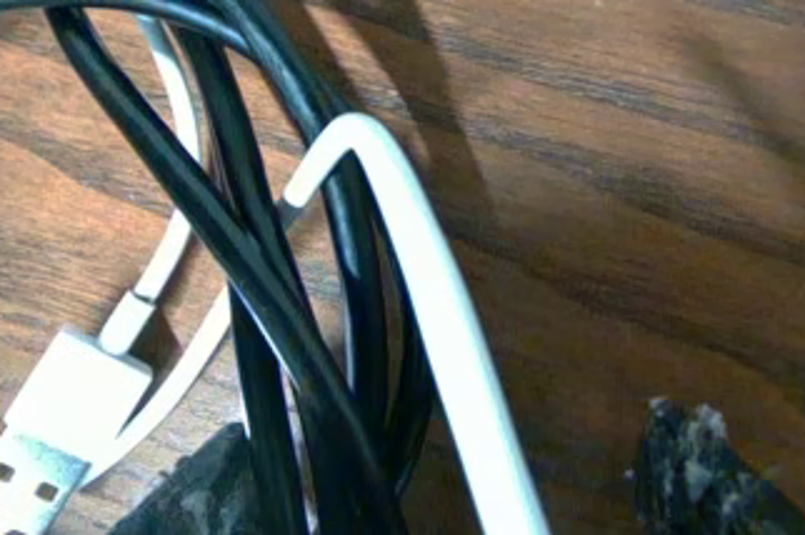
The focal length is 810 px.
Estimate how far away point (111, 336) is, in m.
0.113
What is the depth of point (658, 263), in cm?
9.9
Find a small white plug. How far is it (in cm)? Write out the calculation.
Position in the image: (83, 386)
Edges: (4, 521), (107, 350)
Span in pixels = sqrt((107 - 4)**2 + (521 - 350)**2) = 200 px
Actual span ~ 2.9 cm
Depth = focal length * actual span / span in pixels = 810 * 2.9 / 200 = 11.7 cm
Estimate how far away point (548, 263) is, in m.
0.102
